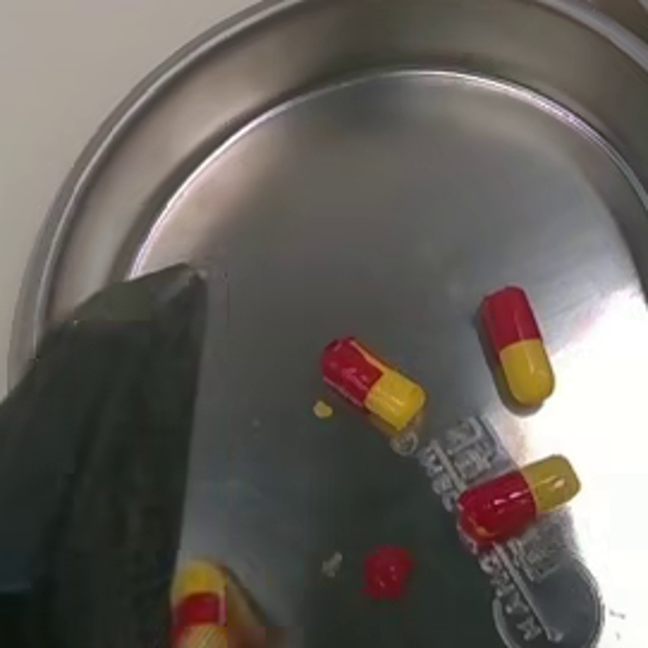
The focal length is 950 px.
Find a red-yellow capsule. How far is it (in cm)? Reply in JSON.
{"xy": [500, 505], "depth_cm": 13.4}
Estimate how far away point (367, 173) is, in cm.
16.5
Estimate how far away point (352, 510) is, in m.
0.14
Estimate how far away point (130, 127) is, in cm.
14.9
